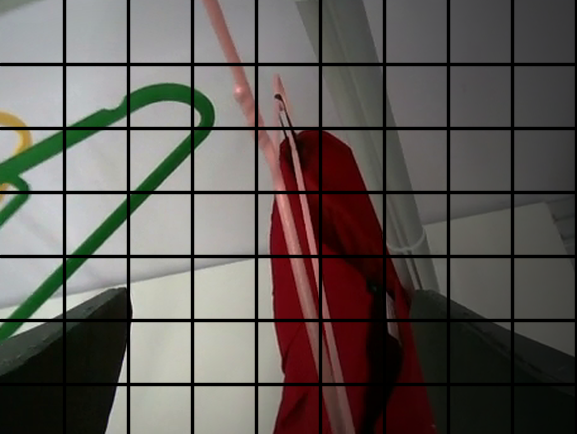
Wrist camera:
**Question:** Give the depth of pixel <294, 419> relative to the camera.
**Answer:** approx. 45.6 cm

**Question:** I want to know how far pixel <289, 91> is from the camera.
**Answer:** approx. 51.1 cm

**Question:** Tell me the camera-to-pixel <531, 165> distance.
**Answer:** approx. 60.5 cm

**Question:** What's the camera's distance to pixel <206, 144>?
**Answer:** approx. 56.3 cm

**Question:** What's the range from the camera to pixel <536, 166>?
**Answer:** approx. 60.7 cm

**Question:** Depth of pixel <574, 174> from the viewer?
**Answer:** approx. 61.7 cm

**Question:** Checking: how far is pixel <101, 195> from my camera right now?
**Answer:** approx. 62.2 cm

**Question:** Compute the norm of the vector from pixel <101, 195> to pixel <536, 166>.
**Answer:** approx. 53.8 cm

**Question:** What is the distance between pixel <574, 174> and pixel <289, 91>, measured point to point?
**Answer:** approx. 37.2 cm

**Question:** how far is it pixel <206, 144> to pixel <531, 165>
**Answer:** approx. 38.7 cm

